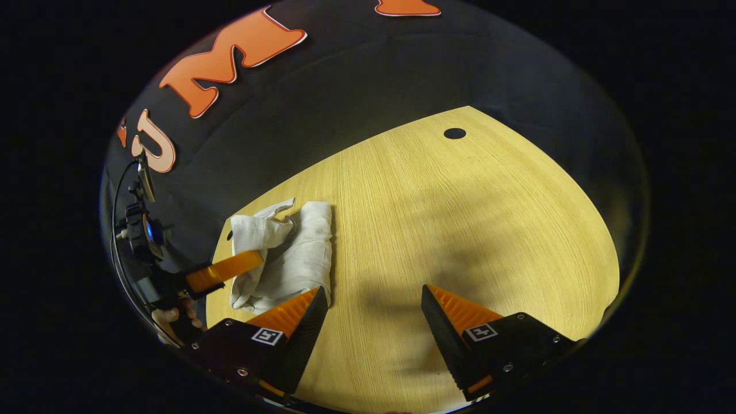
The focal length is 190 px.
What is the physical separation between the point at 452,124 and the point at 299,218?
453 mm

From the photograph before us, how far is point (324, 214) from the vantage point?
13.70 inches

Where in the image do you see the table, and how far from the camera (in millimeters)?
[489,218], 241 millimeters

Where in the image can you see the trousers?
[293, 259]

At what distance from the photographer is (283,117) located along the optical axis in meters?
0.371

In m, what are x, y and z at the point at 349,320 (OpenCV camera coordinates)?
(-0.029, 0.186, 0.232)

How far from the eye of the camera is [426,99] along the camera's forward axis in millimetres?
394

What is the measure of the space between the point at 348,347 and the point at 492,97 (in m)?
0.774

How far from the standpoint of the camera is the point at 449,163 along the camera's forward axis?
33.8 centimetres

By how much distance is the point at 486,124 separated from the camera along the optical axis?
35.7 centimetres

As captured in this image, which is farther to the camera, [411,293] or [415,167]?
[415,167]

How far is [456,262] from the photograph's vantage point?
0.738ft

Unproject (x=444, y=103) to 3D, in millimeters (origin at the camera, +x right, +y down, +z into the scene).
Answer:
(215, -349, 408)

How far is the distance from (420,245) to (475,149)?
0.267 m

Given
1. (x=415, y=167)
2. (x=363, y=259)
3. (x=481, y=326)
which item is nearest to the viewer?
(x=481, y=326)

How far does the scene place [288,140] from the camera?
44.2 centimetres

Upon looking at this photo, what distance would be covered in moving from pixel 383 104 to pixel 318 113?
16.5 cm

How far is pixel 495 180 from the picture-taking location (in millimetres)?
274

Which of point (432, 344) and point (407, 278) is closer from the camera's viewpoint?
point (432, 344)
